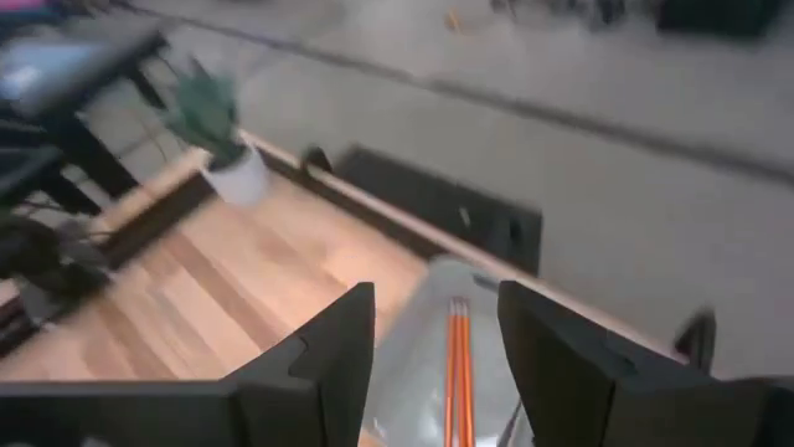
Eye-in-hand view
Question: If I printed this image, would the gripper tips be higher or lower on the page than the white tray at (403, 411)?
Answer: higher

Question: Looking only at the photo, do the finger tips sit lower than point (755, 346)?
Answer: no

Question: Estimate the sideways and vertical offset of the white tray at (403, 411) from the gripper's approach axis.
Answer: left 0.5 cm, then down 27.7 cm

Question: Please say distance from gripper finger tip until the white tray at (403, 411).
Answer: around 36.1 cm

